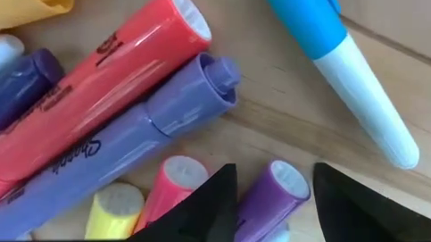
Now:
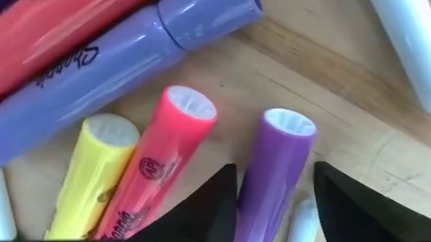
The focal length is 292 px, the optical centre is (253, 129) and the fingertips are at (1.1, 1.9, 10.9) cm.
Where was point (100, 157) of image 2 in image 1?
[111, 224]
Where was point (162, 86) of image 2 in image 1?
[161, 159]
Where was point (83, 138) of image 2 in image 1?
[95, 209]
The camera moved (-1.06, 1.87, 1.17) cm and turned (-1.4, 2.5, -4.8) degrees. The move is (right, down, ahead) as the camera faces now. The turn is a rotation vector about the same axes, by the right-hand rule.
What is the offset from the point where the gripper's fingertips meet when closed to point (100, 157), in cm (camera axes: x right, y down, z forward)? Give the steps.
Match in image 1: (111, 224)
Lens distortion: small
Without the rotation = (111, 224) rotated by (1.4, -2.5, 4.8) degrees = (89, 205)
Parallax in y = 205 - 157 = 48 px
Pixels from centre = 205 - 129 = 76 px
Depth = (focal length * move down - pixels from centre * move ahead) / parallax = (292 * 1.87 - 76 * 1.17) / 48 = (546.04 - 88.92) / 48 = 457.12 / 48 = 9.5 cm
Right of the camera = (x - centre x) * depth / focal length = (100 - 253) * 9.5 / 292 = -5.0 cm
Down from the camera = (y - centre y) * depth / focal length = (157 - 129) * 9.5 / 292 = 0.9 cm
From the fingertips = (right, down, depth) - fingertips = (-5.0, 0.9, 9.5) - (1.1, 1.9, 10.9) = (-6.1, -1.0, -1.4) cm
Between the fingers? no
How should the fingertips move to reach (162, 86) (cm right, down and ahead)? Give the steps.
Match in image 1: (161, 159)
Lens distortion: small
Without the rotation = (161, 159) rotated by (1.4, -2.5, 4.8) degrees = (145, 144)
Parallax in y = 144 - 86 = 58 px
Pixels from centre = 144 - 129 = 15 px
Depth = (focal length * move down - pixels from centre * move ahead) / parallax = (292 * 1.87 - 15 * 1.17) / 58 = (546.04 - 17.55) / 58 = 528.49 / 58 = 9.1 cm
Right of the camera = (x - centre x) * depth / focal length = (162 - 253) * 9.1 / 292 = -2.8 cm
Down from the camera = (y - centre y) * depth / focal length = (86 - 129) * 9.1 / 292 = -1.3 cm
From the fingertips = (right, down, depth) - fingertips = (-2.8, -1.3, 9.1) - (1.1, 1.9, 10.9) = (-3.9, -3.2, -1.8) cm
Between the fingers? no
